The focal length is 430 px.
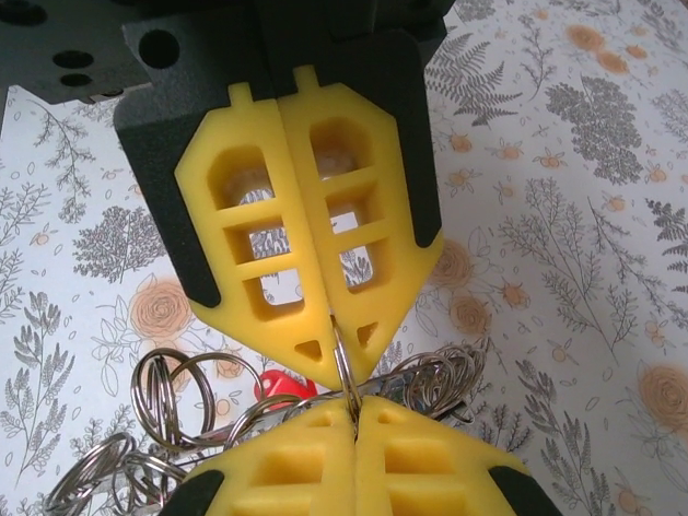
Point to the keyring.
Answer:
[176, 437]

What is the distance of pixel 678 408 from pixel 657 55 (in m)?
0.37

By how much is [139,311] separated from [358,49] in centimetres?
25.2

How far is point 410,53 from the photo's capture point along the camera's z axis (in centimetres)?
7.4

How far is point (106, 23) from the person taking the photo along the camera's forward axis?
72mm

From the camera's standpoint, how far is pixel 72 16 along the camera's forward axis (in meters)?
0.07

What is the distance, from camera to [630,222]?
340 millimetres

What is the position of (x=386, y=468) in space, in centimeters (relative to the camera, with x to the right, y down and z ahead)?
(0.7, 3.3, 6.6)

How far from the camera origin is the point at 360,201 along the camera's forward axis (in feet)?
0.30

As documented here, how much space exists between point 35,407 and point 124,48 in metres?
0.25

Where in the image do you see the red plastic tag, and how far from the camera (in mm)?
[282,386], 254 mm

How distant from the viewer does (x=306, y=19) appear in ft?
0.23

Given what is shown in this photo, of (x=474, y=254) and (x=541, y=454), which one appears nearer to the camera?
(x=541, y=454)

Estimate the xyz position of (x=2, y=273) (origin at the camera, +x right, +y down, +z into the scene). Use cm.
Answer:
(-22.3, 1.0, 27.8)

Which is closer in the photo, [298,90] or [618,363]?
[298,90]

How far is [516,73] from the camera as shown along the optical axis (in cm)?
40.9

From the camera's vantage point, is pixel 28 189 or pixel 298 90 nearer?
pixel 298 90

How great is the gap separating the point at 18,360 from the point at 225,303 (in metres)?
0.25

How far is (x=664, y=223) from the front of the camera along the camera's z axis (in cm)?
34.3
